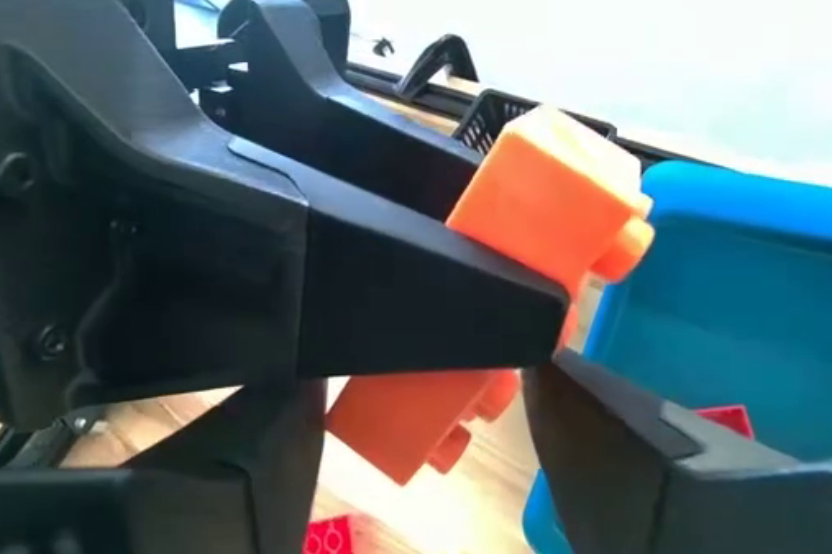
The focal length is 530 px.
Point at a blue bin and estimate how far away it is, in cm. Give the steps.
Pixel: (745, 317)
Opposite edges: (738, 401), (776, 180)
Span in the image = √((776 − 738)² + (401 − 180)²) = 224 px
Actual span ≈ 14.4 cm
Distance from the camera = focal length × actual span ÷ span in the image = 530 × 14.4 ÷ 224 = 34.1 cm
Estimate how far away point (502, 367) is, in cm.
8.6
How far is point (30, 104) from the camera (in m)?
0.07
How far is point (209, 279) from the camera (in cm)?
8.2
